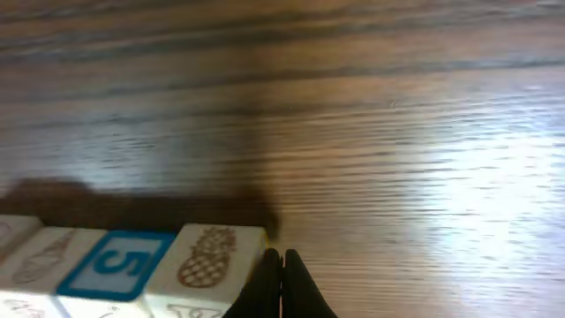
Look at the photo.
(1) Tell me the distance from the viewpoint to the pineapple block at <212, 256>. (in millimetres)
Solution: Looks like 91 millimetres.
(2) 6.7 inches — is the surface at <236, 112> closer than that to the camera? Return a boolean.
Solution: true
